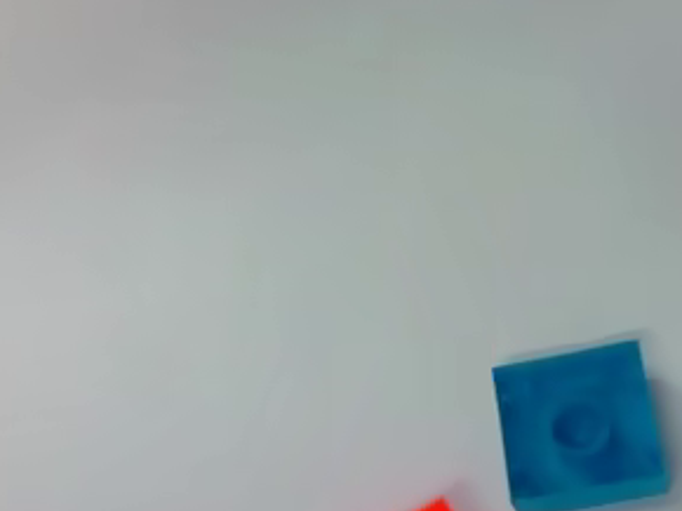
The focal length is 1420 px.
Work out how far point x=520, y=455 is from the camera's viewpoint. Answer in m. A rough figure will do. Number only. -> 0.29
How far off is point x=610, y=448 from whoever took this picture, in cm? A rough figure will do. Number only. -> 28
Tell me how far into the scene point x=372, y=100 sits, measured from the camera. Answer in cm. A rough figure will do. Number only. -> 36
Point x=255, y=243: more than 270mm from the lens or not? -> Yes.
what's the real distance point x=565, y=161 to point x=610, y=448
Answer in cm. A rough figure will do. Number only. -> 8
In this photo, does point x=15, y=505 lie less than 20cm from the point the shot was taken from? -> No.
